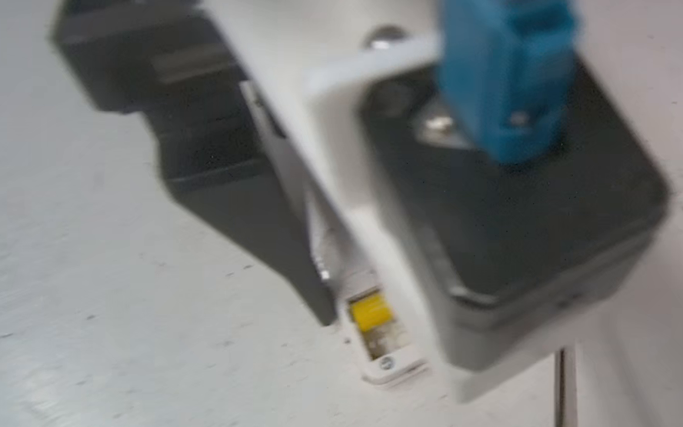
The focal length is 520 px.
Would you say pixel (255, 301) lies more than 9.7 centimetres from where the camera is?
Answer:
yes
From the camera, how far is pixel (64, 155)?
Answer:
Approximately 23.5 centimetres.
distance camera pixel (229, 107)
Answer:
Around 13.6 centimetres.
